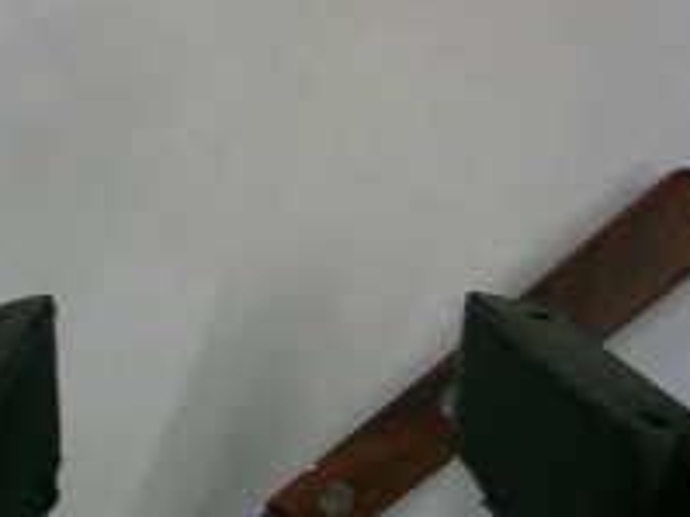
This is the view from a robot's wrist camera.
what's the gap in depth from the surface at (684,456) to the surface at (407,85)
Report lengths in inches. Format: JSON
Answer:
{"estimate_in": 3.4}
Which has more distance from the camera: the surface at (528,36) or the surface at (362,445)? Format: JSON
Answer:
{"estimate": "surface at (528,36)"}
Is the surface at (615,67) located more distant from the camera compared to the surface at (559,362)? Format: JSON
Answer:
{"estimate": true}
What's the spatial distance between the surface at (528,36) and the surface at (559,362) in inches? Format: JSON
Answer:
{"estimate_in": 3.9}
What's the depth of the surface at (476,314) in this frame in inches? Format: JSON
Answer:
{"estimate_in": 3.9}
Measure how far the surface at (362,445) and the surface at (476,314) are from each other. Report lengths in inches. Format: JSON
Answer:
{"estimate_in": 1.8}
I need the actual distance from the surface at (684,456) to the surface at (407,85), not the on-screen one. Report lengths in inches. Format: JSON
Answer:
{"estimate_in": 4.1}
